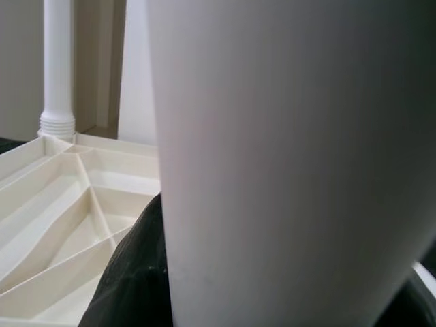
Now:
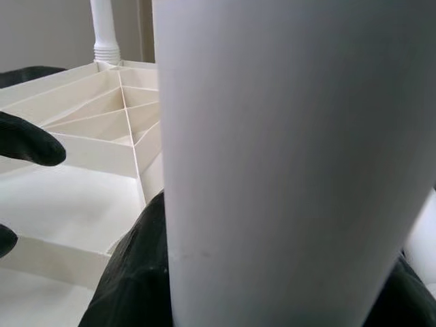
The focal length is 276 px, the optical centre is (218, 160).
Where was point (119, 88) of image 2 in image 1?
[87, 190]
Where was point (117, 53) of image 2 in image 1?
[72, 126]
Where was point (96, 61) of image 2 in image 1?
[42, 135]
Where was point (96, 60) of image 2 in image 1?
[42, 133]
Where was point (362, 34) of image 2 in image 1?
out of view
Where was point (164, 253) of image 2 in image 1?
on the gripper
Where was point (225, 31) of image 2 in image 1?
out of view
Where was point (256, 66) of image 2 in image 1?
out of view
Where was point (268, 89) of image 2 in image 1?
out of view
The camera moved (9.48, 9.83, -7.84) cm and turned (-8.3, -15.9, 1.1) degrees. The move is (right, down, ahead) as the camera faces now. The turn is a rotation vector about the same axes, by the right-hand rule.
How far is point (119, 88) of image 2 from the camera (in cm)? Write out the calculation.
Same point in image 1: (87, 190)
Lens distortion: small
Without the rotation = (87, 190) rotated by (8.3, 15.9, -1.1) degrees = (173, 150)
Shift in y = 150 - 88 = 62 px
Pixels from centre = 150 - 160 = -10 px
Depth = (focal length · move down - pixels from centre · move ahead) / shift = (276 · 9.83 - (-10) · (-7.84)) / 62 = (2713.08 - 78.4) / 62 = 2634.68 / 62 = 42.5 cm
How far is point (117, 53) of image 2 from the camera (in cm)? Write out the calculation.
Same point in image 1: (72, 126)
Lens distortion: small
Without the rotation = (72, 126) rotated by (8.3, 15.9, -1.1) degrees = (156, 92)
Shift in x = 156 - 117 = 39 px
Pixels from centre = 156 - 218 = -62 px
Depth = (focal length · move right - pixels from centre · move ahead) / shift = (276 · 9.48 - (-62) · (-7.84)) / 39 = (2616.48 - 486.08) / 39 = 2130.4 / 39 = 54.6 cm
